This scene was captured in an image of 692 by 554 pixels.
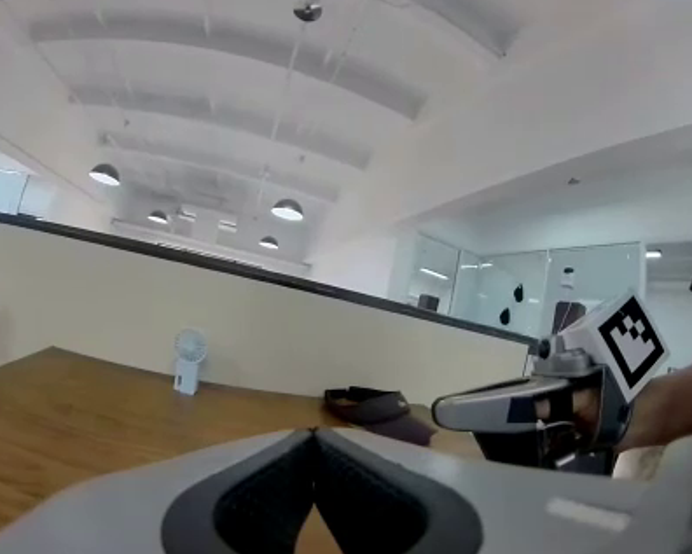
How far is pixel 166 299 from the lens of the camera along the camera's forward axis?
494 millimetres

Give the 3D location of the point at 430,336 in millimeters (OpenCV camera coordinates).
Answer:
(250, 170, 746)

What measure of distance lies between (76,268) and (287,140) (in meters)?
4.346

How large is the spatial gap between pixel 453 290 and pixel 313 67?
3.833 m

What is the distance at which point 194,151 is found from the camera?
4.246m

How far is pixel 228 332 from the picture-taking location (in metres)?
0.541

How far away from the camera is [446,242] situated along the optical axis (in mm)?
4325

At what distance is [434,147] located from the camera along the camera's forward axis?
116.98 inches

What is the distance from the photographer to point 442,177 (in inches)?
108.35

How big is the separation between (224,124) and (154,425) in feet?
15.214

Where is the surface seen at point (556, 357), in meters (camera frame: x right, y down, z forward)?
(0.182, 0.064, 0.190)

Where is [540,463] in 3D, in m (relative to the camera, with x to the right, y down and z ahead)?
(0.161, 0.144, 0.157)

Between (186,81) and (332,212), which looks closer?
(186,81)

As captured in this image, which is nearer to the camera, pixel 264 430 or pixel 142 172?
pixel 264 430

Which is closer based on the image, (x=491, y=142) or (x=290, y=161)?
(x=491, y=142)

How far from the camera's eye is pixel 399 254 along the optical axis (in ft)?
12.649

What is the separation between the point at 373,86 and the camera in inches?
120.87

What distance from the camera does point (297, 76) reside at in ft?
9.542

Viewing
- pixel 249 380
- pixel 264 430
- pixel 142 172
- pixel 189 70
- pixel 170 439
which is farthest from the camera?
pixel 142 172

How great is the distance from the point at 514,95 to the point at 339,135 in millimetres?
2590

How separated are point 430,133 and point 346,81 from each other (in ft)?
4.052

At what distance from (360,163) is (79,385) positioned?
15.502 ft

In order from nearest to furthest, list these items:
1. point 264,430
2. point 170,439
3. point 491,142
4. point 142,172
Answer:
point 170,439 → point 264,430 → point 491,142 → point 142,172
